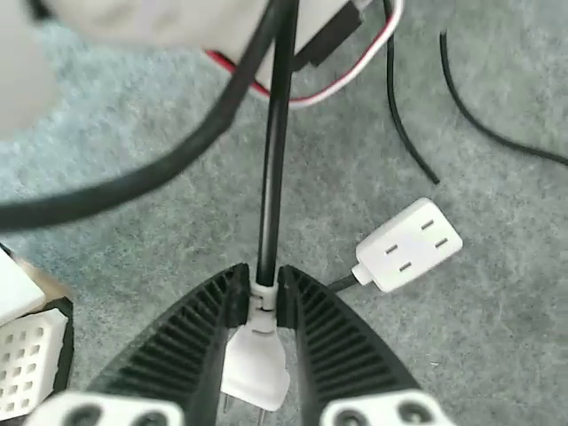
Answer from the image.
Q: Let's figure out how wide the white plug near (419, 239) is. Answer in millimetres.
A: My estimate is 33 mm.
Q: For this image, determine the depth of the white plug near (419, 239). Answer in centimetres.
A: I'd say 21.1 cm.
